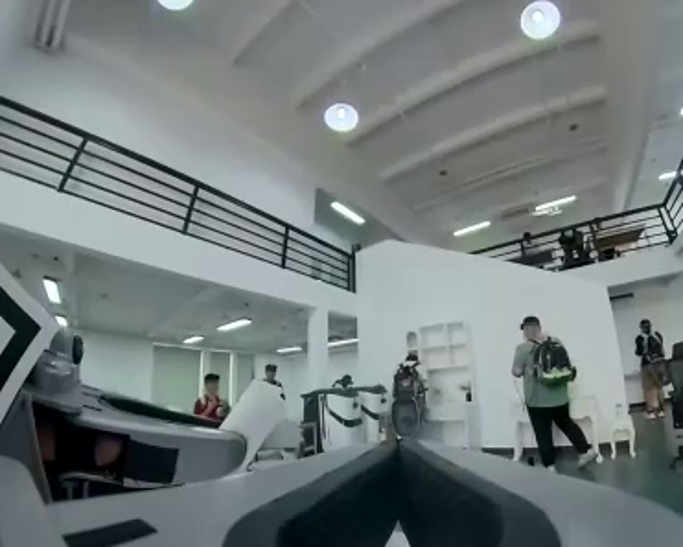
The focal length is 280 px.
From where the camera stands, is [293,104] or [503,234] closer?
[293,104]

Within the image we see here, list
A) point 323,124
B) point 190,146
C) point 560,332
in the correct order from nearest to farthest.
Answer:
point 560,332, point 190,146, point 323,124

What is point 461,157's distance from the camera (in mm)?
5553

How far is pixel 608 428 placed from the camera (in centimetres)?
184.9

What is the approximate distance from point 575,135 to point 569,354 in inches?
192.29

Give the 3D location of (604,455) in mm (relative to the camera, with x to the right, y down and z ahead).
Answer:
(2611, 1845, 1661)

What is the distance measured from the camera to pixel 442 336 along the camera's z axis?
3532 mm

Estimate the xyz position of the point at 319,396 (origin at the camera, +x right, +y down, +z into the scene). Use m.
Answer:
(-0.299, 1.435, 3.120)

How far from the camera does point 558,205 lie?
5.86 meters

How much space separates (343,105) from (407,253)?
2.38m

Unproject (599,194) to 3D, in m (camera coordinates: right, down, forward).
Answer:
(6.599, -2.362, 5.351)

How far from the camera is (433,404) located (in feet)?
10.87

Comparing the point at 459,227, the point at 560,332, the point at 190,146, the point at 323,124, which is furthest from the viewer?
the point at 459,227

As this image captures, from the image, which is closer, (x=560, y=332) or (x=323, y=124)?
(x=560, y=332)

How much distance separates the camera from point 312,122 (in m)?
5.13

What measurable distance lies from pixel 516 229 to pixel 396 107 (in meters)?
4.83

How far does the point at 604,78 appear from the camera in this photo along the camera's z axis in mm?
3116

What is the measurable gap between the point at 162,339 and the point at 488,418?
7561 millimetres

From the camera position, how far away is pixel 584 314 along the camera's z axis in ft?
7.95

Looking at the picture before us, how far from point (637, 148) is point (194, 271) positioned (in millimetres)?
7001

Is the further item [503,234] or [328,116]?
[503,234]

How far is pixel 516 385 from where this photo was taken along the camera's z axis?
2.67 m

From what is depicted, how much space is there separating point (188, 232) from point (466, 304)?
11.838 feet
